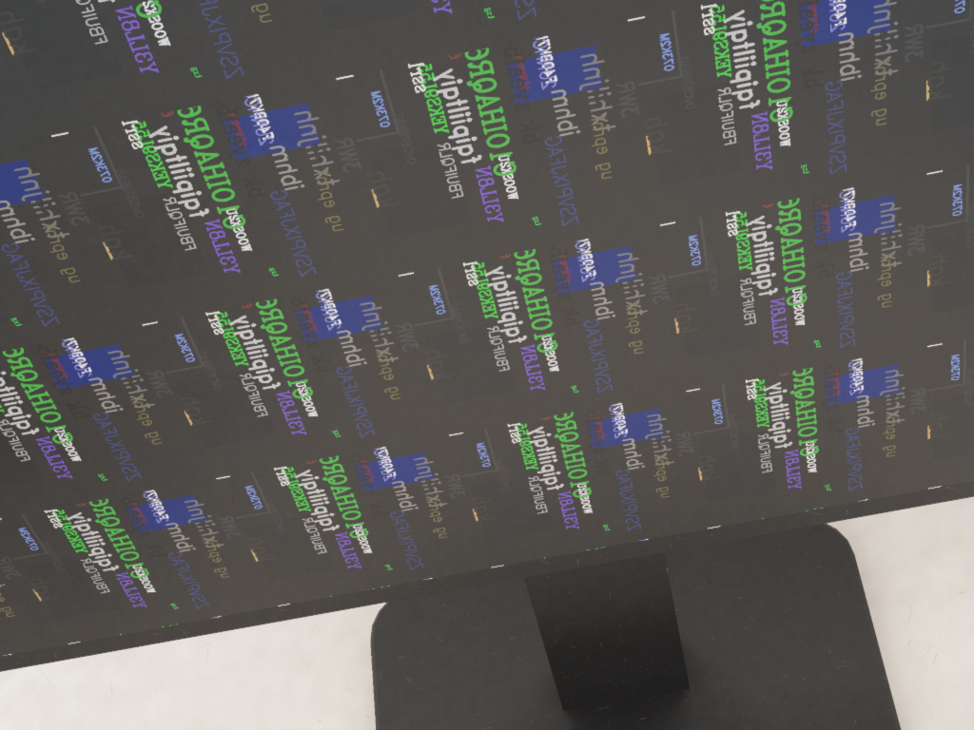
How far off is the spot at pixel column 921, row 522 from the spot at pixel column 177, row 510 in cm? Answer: about 35.9 centimeters
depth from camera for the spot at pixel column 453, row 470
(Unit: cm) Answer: about 67.6 centimeters
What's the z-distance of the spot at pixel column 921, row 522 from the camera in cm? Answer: about 86.7 centimeters
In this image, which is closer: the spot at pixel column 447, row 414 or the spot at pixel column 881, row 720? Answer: the spot at pixel column 447, row 414
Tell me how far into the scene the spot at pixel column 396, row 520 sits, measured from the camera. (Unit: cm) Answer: about 69.5 centimeters
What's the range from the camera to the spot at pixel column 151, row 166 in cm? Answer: about 55.5 centimeters
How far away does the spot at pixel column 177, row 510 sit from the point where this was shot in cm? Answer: about 67.9 centimeters
